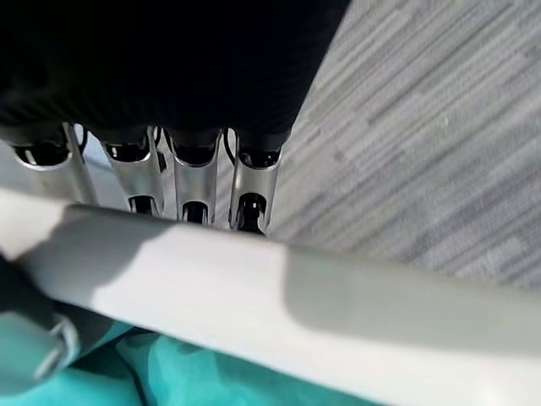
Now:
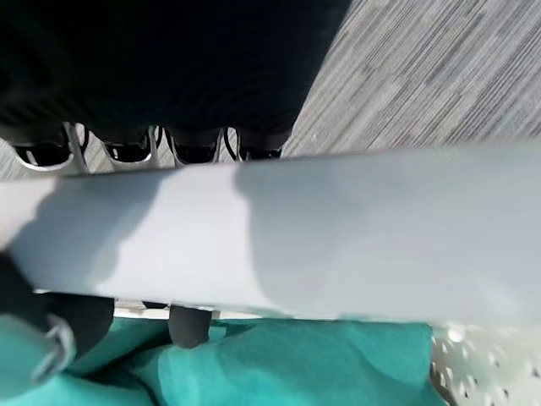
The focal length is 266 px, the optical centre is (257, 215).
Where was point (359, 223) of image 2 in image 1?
out of view
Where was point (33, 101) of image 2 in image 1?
on the gripper
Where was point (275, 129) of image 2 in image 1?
on the gripper
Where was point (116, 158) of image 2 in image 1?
on the gripper
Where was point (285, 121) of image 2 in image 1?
on the gripper
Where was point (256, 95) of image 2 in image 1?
on the gripper
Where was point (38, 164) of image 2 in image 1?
on the gripper
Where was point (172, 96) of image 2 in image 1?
on the gripper
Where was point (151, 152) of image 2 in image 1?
on the gripper
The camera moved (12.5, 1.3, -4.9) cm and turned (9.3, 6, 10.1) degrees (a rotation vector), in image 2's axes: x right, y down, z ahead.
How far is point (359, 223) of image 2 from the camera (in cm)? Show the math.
Match in image 1: out of view, so can't triangulate
Depth ≈ 6.8 cm
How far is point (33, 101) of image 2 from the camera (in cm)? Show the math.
Match in image 1: it moves with the camera, so can't triangulate
Depth ≈ 5.7 cm
